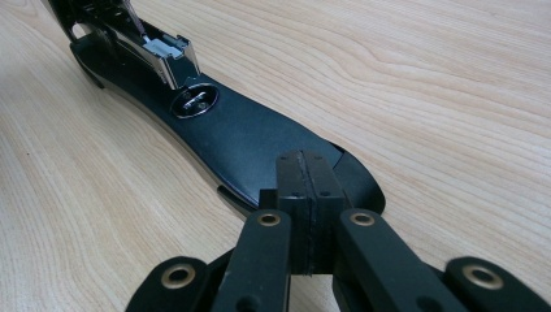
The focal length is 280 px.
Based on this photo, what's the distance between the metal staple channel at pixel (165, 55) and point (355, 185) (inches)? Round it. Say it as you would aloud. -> Four inches.
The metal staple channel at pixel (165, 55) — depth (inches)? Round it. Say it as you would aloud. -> Five inches.
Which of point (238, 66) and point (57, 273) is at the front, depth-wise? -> Point (57, 273).
